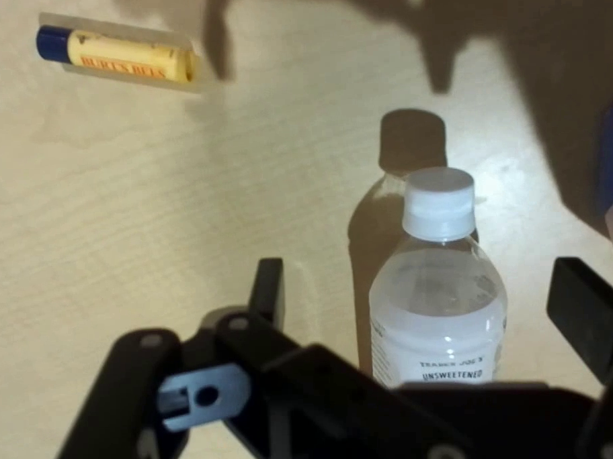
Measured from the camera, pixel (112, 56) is 23 centimeters away.
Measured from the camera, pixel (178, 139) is 26 centimeters away.
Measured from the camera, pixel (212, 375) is 11 centimeters away.
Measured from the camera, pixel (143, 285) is 31 centimeters away.
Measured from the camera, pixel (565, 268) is 15 centimeters away.
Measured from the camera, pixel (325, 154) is 26 centimeters away.
